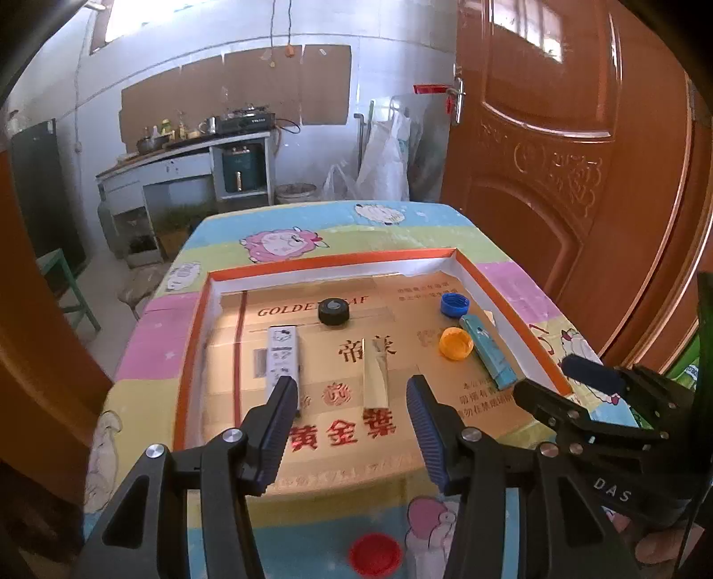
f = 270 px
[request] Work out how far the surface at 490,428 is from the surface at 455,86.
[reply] About 105.4 centimetres.
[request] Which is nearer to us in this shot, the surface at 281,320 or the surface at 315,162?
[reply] The surface at 281,320.
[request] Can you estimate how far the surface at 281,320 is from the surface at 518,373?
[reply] About 23.0 centimetres.
